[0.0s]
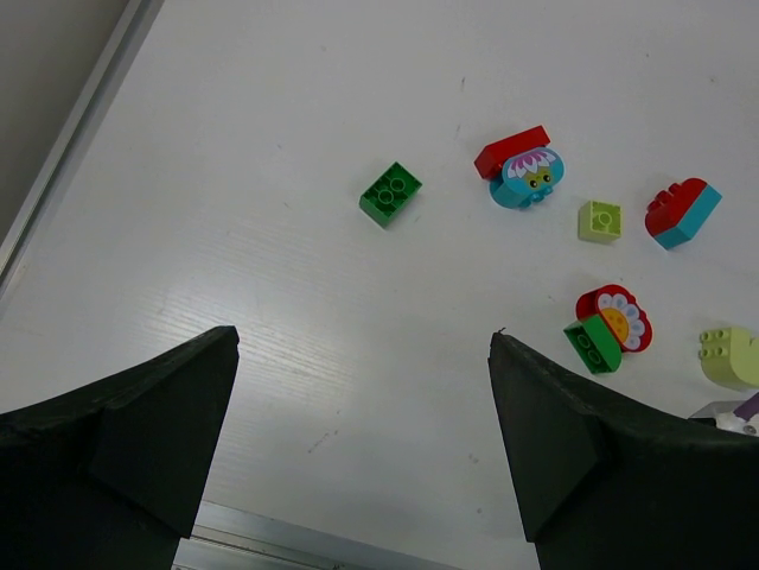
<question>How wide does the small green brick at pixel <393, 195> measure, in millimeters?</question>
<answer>33</answer>
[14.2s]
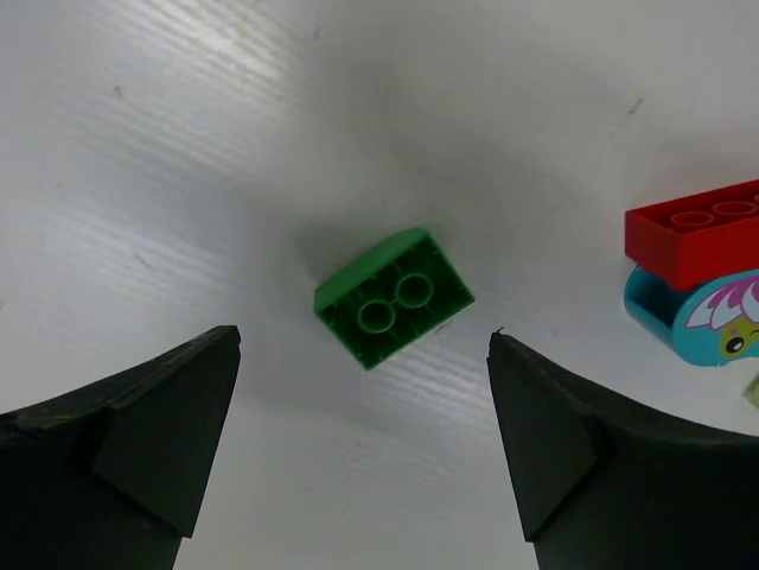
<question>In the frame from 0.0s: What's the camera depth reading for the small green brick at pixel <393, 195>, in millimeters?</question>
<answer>396</answer>
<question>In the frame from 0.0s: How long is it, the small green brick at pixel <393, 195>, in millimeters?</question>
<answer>52</answer>
